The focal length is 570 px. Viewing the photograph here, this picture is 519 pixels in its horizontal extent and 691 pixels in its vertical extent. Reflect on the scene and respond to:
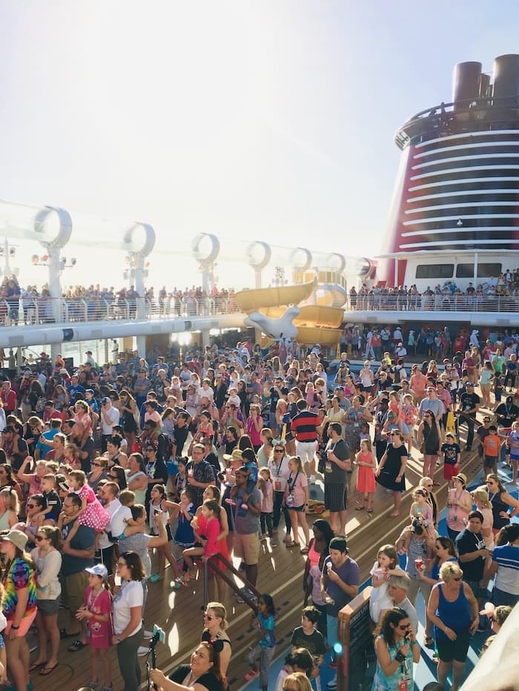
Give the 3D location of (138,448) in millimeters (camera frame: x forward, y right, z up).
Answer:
(8641, -1853, -1576)

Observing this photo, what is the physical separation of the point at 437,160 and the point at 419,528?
2759 centimetres

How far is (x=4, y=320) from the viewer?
52.9 ft

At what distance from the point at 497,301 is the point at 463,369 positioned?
977 cm

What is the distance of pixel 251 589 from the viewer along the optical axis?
18.0 ft

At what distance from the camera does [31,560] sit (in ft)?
14.6

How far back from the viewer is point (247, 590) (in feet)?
19.7

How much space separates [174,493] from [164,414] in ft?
5.03

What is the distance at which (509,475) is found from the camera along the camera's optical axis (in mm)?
10148

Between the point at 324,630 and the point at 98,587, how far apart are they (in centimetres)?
213

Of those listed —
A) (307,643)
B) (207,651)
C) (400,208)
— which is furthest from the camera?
(400,208)

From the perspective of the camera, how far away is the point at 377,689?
13.2 ft

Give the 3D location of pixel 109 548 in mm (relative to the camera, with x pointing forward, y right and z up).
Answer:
(5957, -1582, -2141)

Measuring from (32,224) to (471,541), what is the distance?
1746 centimetres

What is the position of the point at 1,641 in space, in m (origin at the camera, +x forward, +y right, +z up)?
(3.95, -1.80, -2.07)

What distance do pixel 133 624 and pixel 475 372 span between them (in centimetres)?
1293

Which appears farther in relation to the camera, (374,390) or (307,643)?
(374,390)

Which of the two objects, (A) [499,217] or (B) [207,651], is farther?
(A) [499,217]

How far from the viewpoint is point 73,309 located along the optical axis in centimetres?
1905

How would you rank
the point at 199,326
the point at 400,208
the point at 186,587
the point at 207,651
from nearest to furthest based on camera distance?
the point at 207,651
the point at 186,587
the point at 199,326
the point at 400,208

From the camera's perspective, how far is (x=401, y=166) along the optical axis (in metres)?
32.0

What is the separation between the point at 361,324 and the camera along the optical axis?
89.7ft

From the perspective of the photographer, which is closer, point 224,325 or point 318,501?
point 318,501
